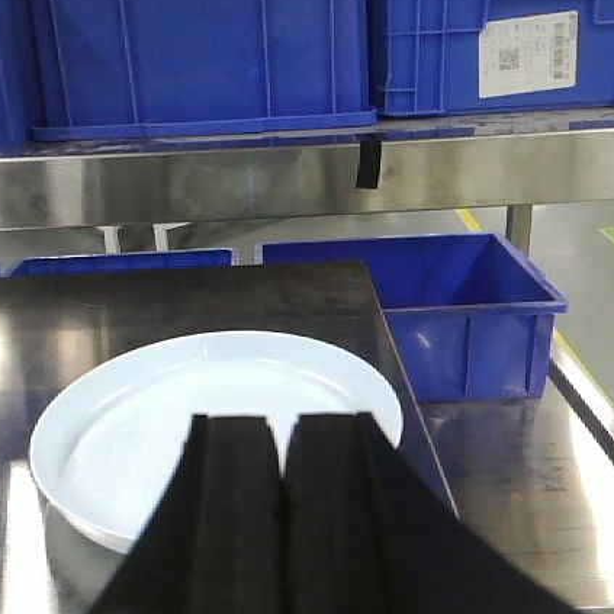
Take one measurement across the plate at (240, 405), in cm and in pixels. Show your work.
Physical size ≈ 18.5 cm
Edge pixels: (38, 486), (360, 359)
Size in the image = √((360 - 38)² + (486 - 359)²) = 346 px
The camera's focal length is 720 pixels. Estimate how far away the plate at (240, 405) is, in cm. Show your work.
Depth = focal length · physical size / size in the image = 720 · 18.5 / 346 = 38.5 cm
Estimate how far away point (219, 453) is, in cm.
10.3
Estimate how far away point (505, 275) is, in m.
1.333
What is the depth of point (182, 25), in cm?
72.9
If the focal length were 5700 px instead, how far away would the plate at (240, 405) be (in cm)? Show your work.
Depth = focal length · physical size / size in the image = 5700 · 18.5 / 346 = 304.8 cm
